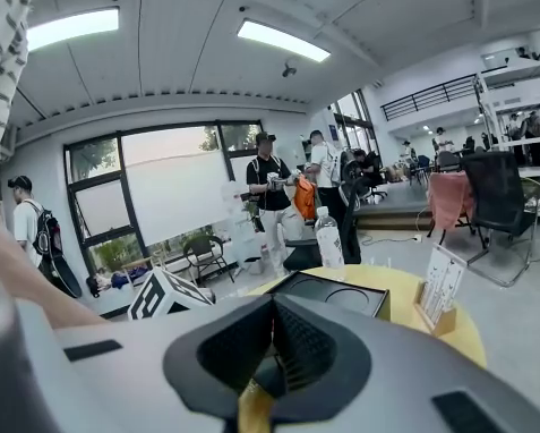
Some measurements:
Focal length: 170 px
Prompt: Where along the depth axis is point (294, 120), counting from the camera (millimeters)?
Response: approx. 3427 mm

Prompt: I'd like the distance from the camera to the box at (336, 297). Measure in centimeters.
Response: approx. 31 cm

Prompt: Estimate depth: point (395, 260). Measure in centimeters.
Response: approx. 154 cm

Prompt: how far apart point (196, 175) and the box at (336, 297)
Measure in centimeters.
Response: approx. 288 cm

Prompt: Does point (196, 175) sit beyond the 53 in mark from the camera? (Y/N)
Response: Y

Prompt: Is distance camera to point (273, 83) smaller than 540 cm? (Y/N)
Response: Y

